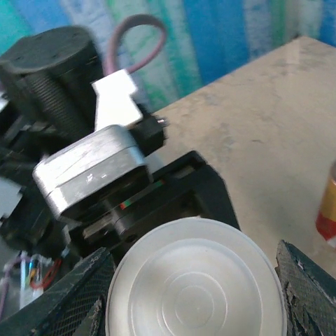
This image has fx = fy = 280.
> What is the distance between the camera and the pale grey cap at (194, 280)? A rough figure will do.
Roughly 86 millimeters
